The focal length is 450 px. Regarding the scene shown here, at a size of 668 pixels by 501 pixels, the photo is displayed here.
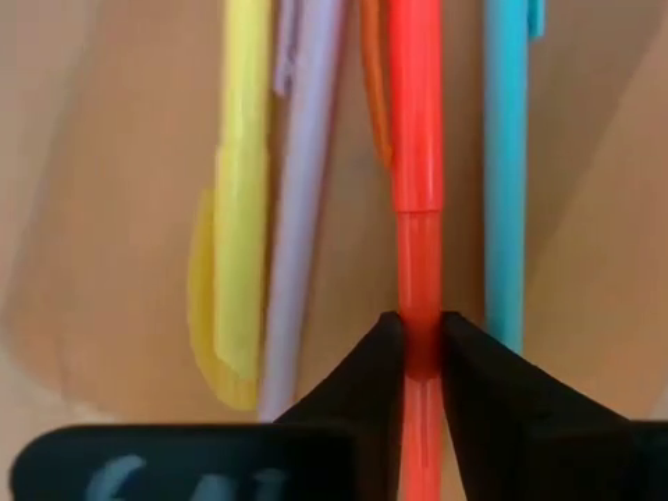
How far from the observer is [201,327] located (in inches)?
4.44

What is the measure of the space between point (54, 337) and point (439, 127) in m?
0.110

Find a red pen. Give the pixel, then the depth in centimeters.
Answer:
(414, 166), 9.2 centimeters

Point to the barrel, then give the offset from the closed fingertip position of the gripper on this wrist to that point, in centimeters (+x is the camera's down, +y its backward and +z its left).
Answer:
(414, 301), offset (-0.9, 1.1, 0.3)

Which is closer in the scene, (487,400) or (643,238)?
(487,400)

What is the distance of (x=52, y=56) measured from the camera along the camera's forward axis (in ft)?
0.351

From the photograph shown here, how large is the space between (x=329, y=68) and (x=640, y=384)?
4.13 inches

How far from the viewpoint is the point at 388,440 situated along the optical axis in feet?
0.215

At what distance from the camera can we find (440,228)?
96 mm

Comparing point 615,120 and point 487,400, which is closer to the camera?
point 487,400

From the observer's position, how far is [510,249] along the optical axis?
9.5 cm

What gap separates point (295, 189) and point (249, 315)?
31mm

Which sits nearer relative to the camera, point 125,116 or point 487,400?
point 487,400

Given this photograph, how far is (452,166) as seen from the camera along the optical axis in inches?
3.90

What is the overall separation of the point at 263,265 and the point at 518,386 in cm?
6.2

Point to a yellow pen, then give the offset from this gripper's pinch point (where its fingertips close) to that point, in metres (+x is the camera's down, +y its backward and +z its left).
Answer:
(237, 181), offset (-0.035, 0.006, 0.042)

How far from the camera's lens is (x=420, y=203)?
93 millimetres

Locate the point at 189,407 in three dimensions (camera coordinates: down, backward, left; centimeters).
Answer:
(4.2, -12.3, 3.8)

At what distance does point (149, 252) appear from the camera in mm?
115

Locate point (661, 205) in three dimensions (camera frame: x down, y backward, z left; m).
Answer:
(-0.010, -0.096, -0.075)

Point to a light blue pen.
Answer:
(504, 166)

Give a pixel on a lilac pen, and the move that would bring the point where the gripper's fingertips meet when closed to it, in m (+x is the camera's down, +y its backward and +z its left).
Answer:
(299, 181), offset (-0.035, 0.008, 0.028)
